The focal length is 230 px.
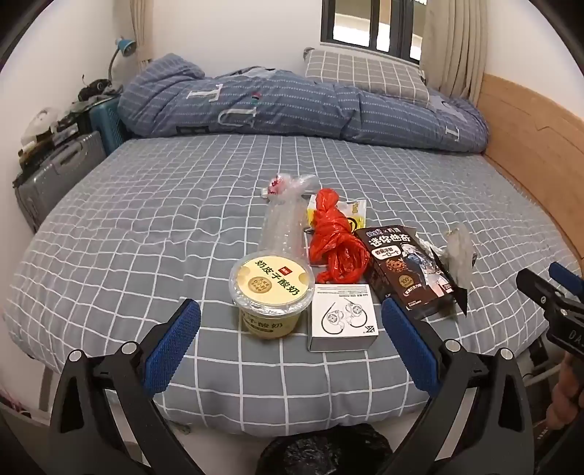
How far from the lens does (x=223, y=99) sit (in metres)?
0.714

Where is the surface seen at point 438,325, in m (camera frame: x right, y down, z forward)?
(0.202, 0.116, 0.242)

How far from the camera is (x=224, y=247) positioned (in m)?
0.336

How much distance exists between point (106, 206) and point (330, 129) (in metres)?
0.788

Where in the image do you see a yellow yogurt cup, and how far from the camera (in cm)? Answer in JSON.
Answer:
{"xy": [270, 292], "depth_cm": 20.9}

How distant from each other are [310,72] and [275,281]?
1.028 meters

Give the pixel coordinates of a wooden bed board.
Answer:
(528,146)

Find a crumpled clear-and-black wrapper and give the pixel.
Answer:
(455, 256)

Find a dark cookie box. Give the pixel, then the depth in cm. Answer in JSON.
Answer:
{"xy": [405, 269], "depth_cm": 26.0}

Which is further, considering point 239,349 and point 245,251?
point 245,251

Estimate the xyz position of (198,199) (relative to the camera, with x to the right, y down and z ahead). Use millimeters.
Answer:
(-195, -86, 443)

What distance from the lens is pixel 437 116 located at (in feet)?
2.490

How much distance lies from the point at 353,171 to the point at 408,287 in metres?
0.440

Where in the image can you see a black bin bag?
(328, 453)

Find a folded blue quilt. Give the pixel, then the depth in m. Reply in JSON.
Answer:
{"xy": [292, 106], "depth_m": 0.717}

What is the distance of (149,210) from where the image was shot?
408mm

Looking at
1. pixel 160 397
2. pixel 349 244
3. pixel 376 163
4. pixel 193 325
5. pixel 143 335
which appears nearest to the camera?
pixel 193 325

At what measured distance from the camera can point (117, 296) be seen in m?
0.250

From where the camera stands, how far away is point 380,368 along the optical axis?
213mm

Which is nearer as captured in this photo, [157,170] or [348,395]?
[348,395]

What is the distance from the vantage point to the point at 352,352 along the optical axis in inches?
9.02

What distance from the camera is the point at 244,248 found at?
0.339 metres

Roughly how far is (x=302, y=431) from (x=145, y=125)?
1146 millimetres
